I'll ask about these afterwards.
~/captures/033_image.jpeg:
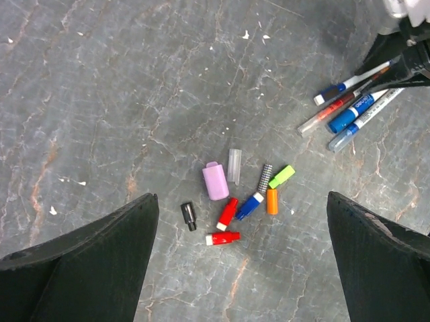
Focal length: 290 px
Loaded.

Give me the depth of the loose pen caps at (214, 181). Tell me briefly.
The depth is 34.0 cm.
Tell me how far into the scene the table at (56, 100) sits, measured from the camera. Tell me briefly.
It's roughly 36.2 cm from the lens.
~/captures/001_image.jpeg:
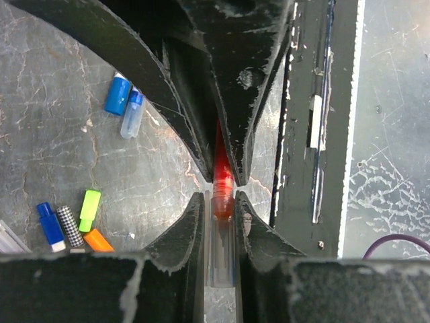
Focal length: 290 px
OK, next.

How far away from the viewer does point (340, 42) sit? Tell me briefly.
I'd estimate 39.3 cm.
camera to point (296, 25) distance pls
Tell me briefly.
It's 36.0 cm away.
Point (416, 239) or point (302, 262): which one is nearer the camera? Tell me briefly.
Point (302, 262) is closer.
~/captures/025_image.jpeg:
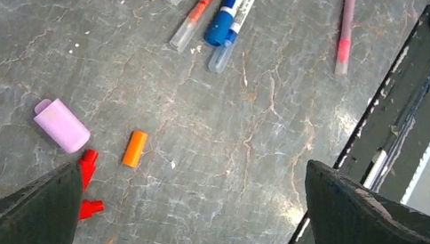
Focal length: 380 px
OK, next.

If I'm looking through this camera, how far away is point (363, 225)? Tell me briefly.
Approximately 9.8 cm.
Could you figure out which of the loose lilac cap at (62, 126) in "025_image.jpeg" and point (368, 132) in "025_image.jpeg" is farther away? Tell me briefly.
That's point (368, 132) in "025_image.jpeg".
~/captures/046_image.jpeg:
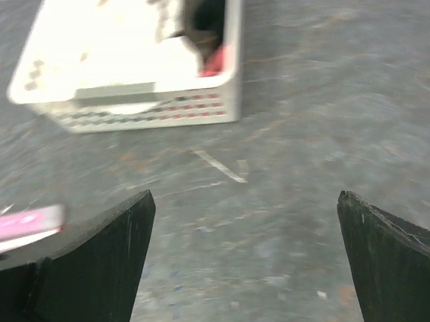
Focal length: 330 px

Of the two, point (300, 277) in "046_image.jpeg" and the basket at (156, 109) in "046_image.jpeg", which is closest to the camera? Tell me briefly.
point (300, 277) in "046_image.jpeg"
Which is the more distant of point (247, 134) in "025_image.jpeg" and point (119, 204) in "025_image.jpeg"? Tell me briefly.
Point (247, 134) in "025_image.jpeg" is farther.
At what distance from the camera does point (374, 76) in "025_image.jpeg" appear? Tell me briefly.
The depth is 47.5 cm.
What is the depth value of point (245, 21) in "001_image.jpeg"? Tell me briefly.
Roughly 6.1 cm.
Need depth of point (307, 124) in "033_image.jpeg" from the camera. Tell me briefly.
Approximately 34.6 cm.
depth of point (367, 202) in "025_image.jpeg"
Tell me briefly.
I'd estimate 10.2 cm.
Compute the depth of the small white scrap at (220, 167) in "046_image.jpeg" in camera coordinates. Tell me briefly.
It's 32.8 cm away.
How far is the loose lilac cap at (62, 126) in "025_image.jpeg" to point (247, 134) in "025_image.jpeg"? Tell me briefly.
About 17.9 cm, straight-line.
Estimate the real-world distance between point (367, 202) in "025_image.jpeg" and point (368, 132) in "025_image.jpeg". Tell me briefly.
Close to 39.8 cm.
